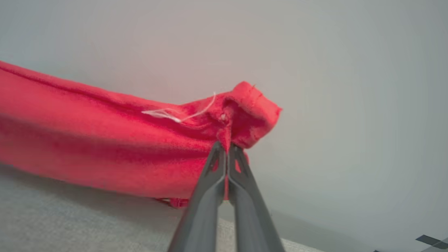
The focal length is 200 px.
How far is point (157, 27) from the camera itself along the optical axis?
0.267 metres

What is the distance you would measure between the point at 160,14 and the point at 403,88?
12.31 inches

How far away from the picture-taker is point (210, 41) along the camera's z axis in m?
0.259

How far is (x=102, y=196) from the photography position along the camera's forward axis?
0.696 ft

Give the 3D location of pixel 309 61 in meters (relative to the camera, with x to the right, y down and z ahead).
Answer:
(0.104, -0.078, 0.242)

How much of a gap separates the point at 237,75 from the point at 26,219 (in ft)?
0.897

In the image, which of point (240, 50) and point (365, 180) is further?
point (365, 180)

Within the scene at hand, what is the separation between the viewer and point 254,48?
25.0 cm

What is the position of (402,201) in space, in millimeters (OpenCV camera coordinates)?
(291, 122, 315)

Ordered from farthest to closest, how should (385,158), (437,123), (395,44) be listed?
(385,158) > (437,123) > (395,44)

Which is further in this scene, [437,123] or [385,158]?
[385,158]

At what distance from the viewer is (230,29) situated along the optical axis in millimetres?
245

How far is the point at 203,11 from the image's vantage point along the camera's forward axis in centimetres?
24.1

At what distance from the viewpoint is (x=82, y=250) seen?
0.160 m

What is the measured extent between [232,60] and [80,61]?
0.266 metres

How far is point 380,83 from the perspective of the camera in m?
0.234

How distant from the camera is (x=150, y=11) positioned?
25.7 centimetres

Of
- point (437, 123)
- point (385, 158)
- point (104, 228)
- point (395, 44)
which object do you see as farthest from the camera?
point (385, 158)

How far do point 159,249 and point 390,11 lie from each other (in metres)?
0.326

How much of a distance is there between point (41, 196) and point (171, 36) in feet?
0.787

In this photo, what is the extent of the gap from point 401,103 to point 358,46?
94 millimetres

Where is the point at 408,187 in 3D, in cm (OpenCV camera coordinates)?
(28.4, 9.4, 29.9)

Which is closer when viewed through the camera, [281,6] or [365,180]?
[281,6]
